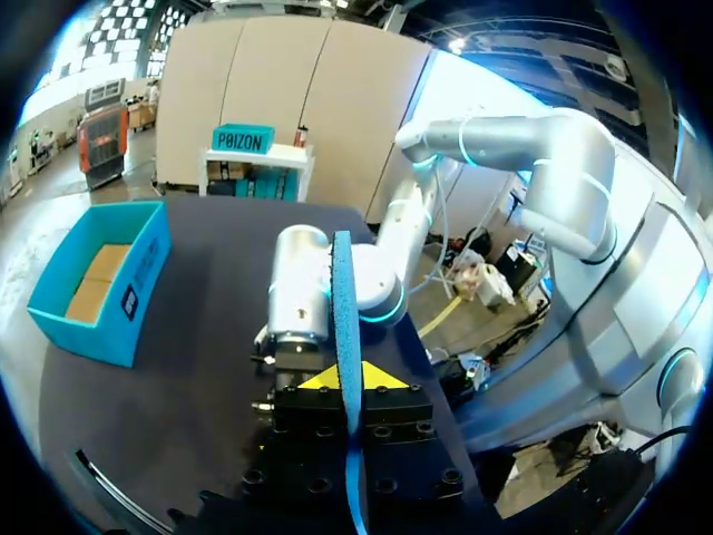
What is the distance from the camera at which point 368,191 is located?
210.1 cm

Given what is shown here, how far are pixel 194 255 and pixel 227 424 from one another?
1.409ft

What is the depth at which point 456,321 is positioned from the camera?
5.893 feet

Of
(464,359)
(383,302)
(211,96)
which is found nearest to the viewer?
(383,302)

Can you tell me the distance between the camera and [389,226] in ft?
1.48

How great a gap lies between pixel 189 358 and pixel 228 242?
0.36 meters

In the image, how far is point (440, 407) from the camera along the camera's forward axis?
42.1 centimetres

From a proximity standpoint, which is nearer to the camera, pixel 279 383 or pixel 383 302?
pixel 279 383

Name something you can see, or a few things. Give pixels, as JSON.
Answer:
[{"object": "insole", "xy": [343, 334]}, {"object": "teal shoebox", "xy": [106, 285]}]

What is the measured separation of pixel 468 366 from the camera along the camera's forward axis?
1027mm

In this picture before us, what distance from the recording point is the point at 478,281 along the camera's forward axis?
1.99 m

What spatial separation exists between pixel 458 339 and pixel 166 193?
316.0 centimetres

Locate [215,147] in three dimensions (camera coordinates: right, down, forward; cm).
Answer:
(-92.9, -83.7, 120.8)

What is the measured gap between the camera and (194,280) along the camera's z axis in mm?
467

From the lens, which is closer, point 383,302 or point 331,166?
point 383,302

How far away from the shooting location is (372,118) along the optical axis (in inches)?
63.99

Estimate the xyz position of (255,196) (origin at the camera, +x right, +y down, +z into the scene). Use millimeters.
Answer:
(-723, -557, 1550)

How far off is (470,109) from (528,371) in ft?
5.35
